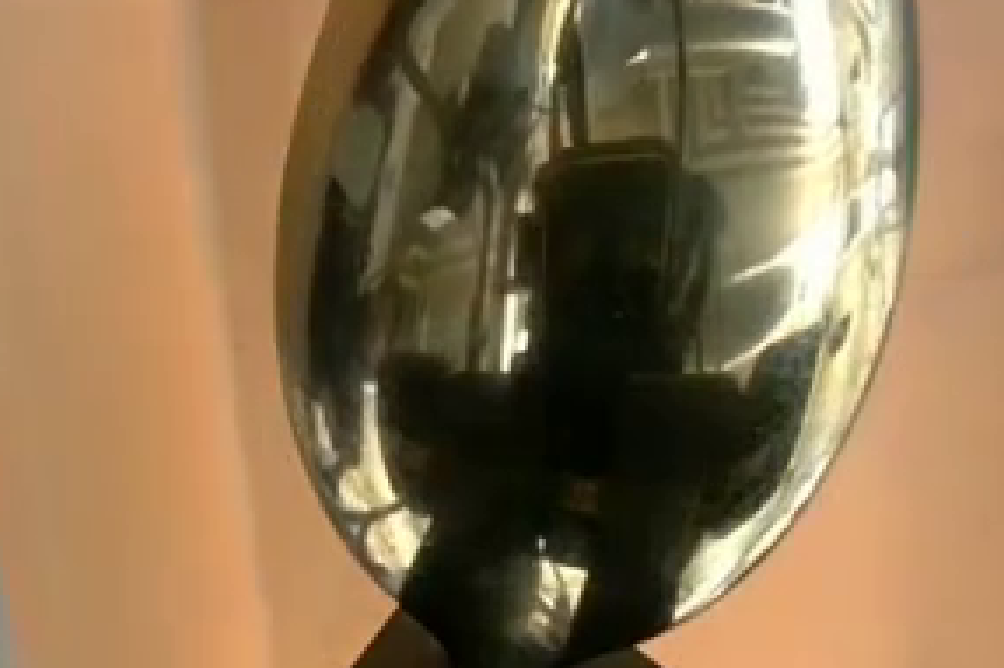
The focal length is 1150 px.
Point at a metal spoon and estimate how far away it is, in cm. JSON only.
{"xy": [599, 173], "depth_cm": 7.7}
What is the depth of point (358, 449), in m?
0.085
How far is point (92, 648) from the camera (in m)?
0.174
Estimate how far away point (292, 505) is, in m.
0.165
